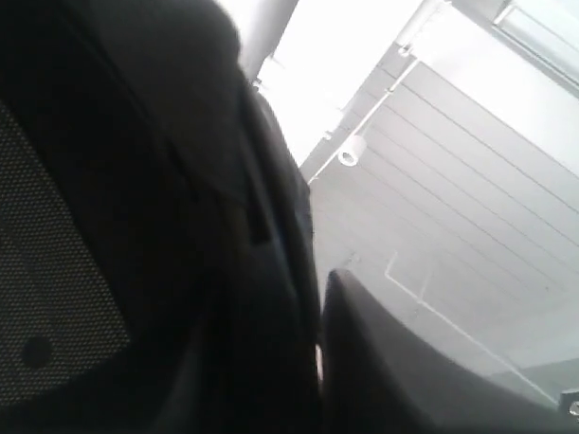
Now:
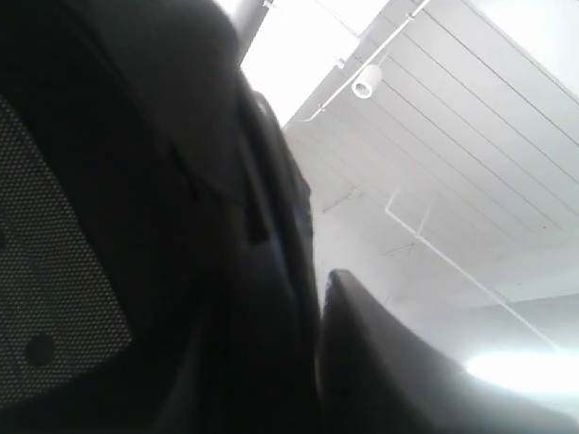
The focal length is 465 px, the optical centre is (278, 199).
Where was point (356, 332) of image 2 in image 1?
on the gripper
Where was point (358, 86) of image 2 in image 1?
[344, 155]
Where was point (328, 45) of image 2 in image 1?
[314, 119]
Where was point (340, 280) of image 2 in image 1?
on the gripper
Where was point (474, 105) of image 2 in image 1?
[460, 169]
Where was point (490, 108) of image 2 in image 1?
[476, 171]
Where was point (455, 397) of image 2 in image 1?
on the gripper
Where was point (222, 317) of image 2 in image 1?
on the gripper
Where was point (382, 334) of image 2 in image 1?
on the gripper
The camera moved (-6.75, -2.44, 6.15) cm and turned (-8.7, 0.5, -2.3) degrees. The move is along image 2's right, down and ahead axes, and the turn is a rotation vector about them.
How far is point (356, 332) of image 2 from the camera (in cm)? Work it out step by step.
In image 1: it moves with the camera, so can't triangulate
Depth by eye ~ 8.4 cm
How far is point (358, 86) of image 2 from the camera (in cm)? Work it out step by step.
In image 1: (344, 155)
Lens distortion: small
With the camera's turn undone = (344, 155) rotated by (8.7, -0.5, 2.3) degrees = (345, 85)
Shift in x = 345 - 358 = -13 px
Pixels from centre = 345 - 278 = 67 px
Depth = (focal length * move right - pixels from centre * move ahead) / shift = (465 * (-6.75) - 67 * 6.15) / (-13) = (-3138.75 - 412.05) / (-13) = -3550.8 / (-13) = 273.1 cm
